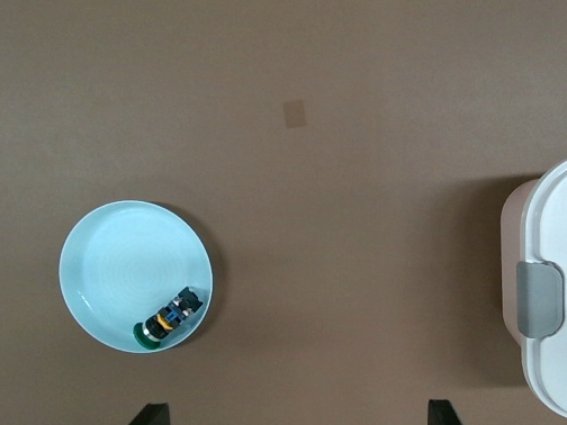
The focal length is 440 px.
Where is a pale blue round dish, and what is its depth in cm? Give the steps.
Position in the image: (132, 255)
Opposite edges: (60, 277), (212, 277)
Apparent span = 212 − 60 = 152 px
Real span ≈ 18.5 cm
Depth = focal length × real span ÷ apparent span = 440 × 18.5 ÷ 152 = 53.6 cm
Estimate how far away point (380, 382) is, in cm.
54.1
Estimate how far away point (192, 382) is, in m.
0.550
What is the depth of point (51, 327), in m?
0.548
